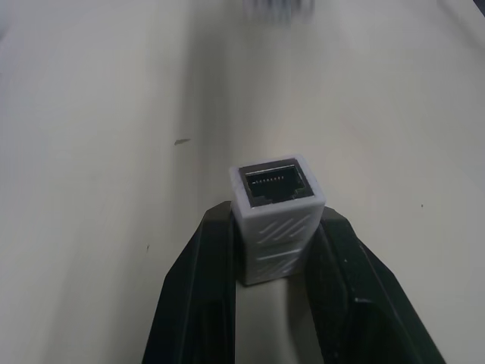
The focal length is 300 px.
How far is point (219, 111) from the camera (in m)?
0.14
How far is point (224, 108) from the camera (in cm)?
14.1
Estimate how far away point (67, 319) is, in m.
0.09
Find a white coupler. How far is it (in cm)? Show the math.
Location: (274, 216)
Edges: (239, 226), (322, 213)
Size in the image = √((322 − 239)² + (226 − 213)²) = 84 px
Physical size ≈ 2.1 cm
Depth = focal length × physical size ÷ size in the image = 300 × 2.1 ÷ 84 = 7.5 cm
